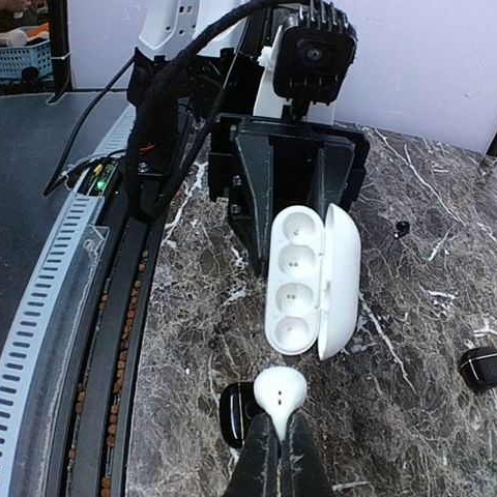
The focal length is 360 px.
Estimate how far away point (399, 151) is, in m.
0.62
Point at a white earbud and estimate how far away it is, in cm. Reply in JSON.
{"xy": [281, 387], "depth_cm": 9.3}
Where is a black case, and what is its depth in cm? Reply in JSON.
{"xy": [484, 370], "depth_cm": 29.0}
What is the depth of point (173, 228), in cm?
37.9
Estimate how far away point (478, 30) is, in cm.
56.6
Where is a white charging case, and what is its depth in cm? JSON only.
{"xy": [313, 284], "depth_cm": 15.3}
